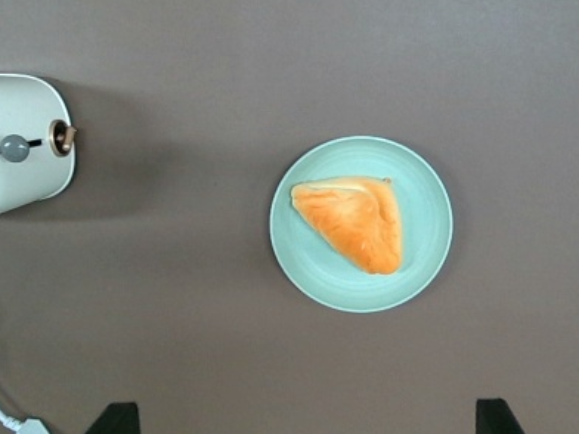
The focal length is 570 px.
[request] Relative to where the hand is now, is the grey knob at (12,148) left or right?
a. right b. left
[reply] b
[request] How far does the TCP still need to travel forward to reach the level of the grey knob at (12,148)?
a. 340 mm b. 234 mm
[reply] a
